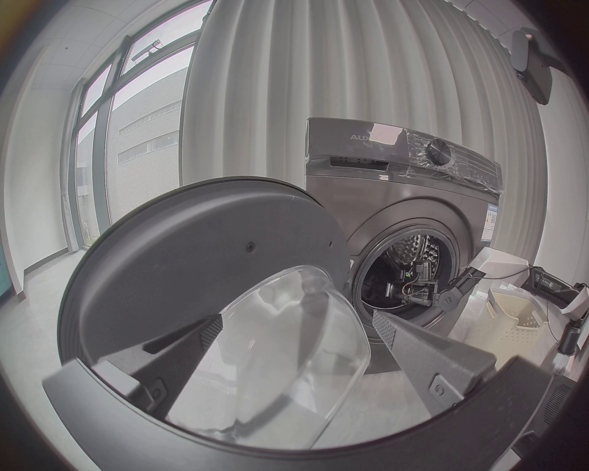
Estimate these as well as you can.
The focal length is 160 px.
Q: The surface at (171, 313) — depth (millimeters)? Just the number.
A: 74
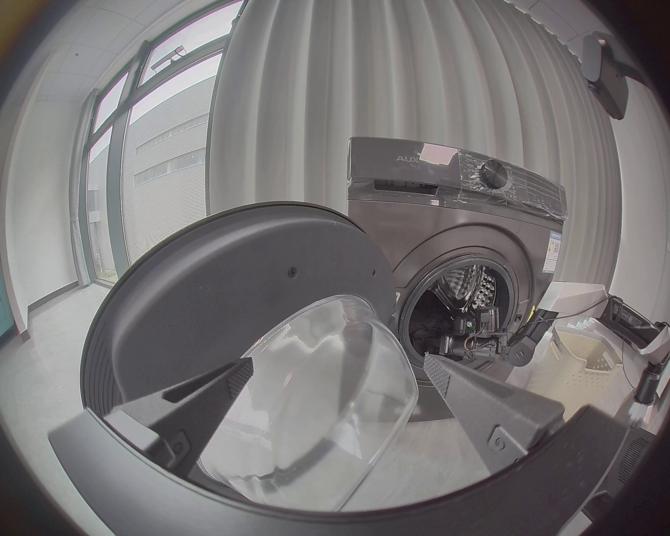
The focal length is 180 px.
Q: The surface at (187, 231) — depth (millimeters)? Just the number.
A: 88
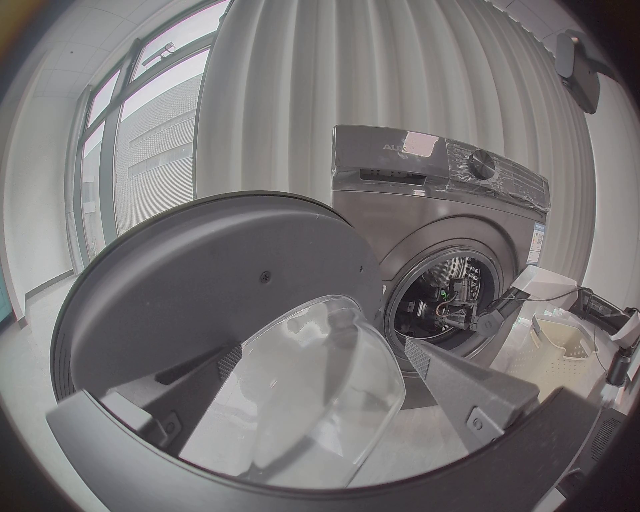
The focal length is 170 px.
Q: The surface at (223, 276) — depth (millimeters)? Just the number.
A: 80
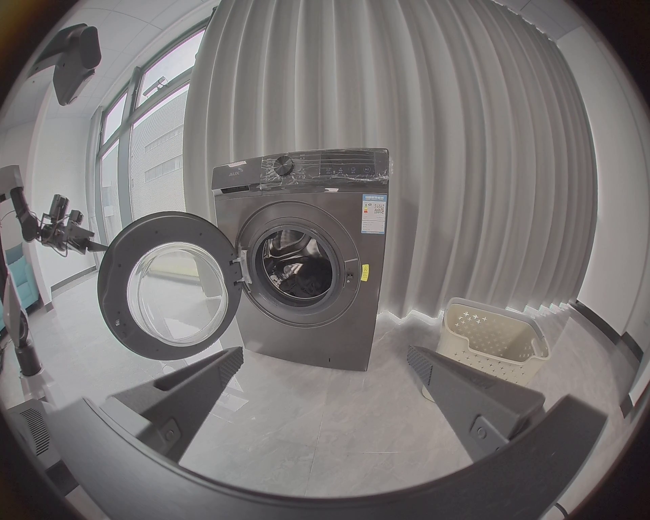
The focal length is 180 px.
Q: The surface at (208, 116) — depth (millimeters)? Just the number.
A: 774
